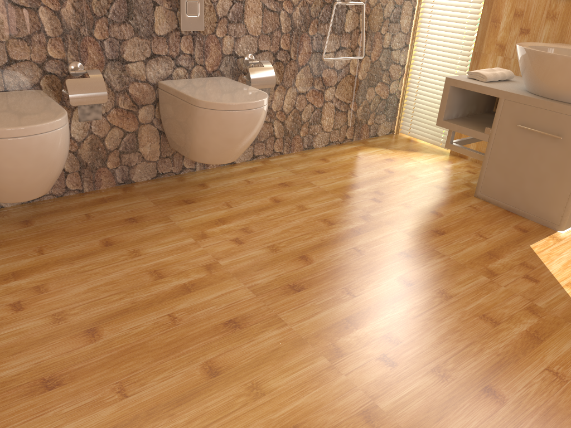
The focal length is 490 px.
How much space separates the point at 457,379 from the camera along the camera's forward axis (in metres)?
1.43

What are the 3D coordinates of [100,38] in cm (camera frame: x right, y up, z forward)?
(-79, 75, 212)

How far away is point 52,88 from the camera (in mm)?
2079

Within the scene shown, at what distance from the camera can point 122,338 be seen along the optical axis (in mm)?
1485

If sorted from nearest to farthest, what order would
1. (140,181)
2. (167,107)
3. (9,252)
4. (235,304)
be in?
(235,304) < (9,252) < (167,107) < (140,181)

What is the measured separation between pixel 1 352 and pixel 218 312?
63cm

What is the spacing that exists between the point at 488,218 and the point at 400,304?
3.12ft

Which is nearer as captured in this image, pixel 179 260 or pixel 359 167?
pixel 179 260

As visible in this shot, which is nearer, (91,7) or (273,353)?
(273,353)

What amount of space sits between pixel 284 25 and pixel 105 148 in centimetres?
114

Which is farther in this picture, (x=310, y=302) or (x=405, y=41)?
(x=405, y=41)

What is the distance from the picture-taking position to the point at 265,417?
126cm

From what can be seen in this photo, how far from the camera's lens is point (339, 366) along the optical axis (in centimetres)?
144

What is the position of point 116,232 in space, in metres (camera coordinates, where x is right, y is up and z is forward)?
(-0.70, -0.08, 2.05)

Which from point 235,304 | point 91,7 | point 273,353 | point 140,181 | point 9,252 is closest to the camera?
point 273,353

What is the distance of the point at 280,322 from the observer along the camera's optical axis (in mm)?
1601

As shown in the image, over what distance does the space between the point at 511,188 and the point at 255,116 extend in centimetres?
134

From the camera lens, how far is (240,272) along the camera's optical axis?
6.06 feet

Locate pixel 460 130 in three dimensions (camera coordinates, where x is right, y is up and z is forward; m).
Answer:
(0.94, 0.45, 2.64)

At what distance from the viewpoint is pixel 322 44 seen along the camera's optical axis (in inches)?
113

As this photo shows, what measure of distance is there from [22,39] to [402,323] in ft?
5.90

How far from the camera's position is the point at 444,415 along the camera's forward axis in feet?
4.28

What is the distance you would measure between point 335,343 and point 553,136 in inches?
58.4
